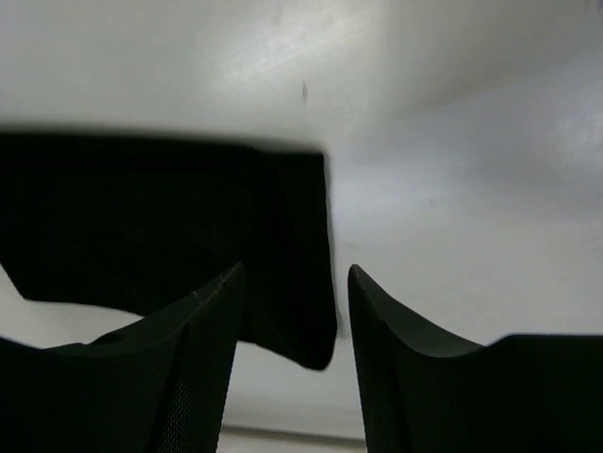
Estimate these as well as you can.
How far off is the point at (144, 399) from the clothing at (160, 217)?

Around 0.206 m

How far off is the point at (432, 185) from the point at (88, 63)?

Around 0.204 m

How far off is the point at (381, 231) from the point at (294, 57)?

Around 0.106 m

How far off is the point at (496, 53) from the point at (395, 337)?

Around 0.128 m

